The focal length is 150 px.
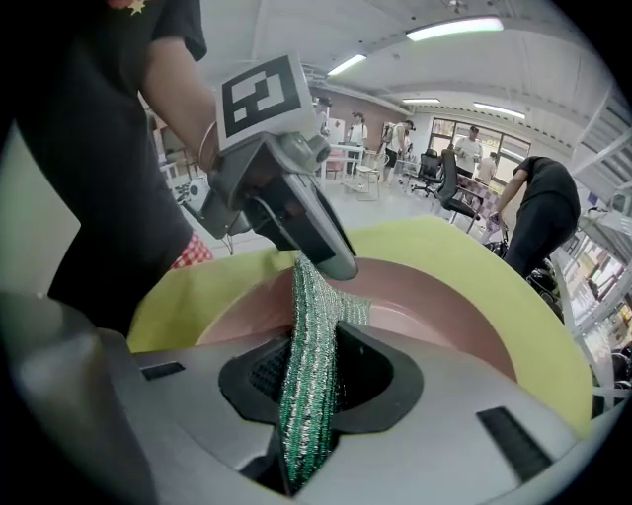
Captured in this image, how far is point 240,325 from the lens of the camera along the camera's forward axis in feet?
0.353

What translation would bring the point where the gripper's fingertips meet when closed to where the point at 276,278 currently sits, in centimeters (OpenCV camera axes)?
(-3.2, -2.9, 1.7)

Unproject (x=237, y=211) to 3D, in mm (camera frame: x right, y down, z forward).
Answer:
(-77, -36, 123)

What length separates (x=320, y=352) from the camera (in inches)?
2.93

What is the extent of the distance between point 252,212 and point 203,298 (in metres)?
0.115

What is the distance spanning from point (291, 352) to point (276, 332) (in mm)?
14

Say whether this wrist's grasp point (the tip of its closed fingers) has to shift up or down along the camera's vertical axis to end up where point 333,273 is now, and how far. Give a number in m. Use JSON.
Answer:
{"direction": "up", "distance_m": 0.033}

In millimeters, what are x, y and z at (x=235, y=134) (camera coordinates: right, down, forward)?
(-58, -78, 77)

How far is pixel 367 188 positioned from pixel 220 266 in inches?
130.11

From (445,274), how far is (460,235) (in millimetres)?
185

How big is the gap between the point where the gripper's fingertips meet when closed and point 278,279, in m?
0.045

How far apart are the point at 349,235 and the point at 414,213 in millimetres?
2804

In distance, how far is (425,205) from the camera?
9.098 ft

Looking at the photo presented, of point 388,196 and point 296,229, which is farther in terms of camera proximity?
point 388,196

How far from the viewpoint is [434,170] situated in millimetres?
3010

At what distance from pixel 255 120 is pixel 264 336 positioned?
0.132m

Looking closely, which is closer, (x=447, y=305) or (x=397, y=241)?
(x=447, y=305)

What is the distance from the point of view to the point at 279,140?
0.093 meters

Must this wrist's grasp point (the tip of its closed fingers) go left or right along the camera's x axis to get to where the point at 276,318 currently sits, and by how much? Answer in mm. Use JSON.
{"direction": "left", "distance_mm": 34}

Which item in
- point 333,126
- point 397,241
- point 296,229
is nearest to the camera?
point 296,229

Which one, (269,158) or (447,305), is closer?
(269,158)

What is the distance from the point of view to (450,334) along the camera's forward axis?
0.113 metres

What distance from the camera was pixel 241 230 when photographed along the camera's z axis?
13.8 centimetres

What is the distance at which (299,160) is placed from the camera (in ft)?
0.358

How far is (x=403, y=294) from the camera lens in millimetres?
143

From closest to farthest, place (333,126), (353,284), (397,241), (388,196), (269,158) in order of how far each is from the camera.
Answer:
(269,158)
(353,284)
(397,241)
(388,196)
(333,126)

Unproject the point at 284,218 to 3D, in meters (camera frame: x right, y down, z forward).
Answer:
(-0.028, -0.024, 0.108)
